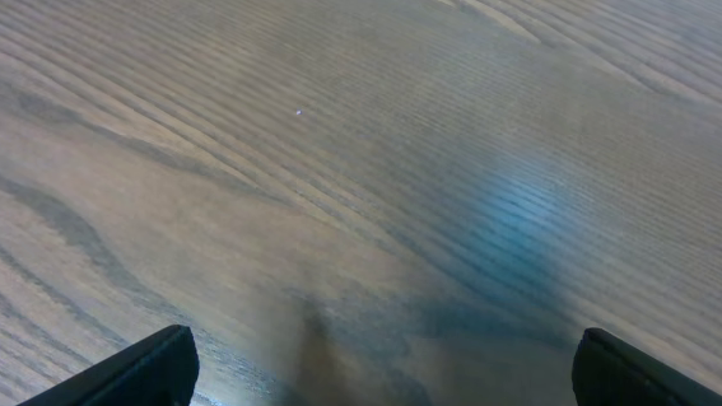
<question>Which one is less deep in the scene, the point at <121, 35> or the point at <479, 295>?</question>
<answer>the point at <479, 295></answer>
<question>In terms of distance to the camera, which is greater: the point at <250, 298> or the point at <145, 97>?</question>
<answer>the point at <145, 97></answer>
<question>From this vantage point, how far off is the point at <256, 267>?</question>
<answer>18.4 cm</answer>
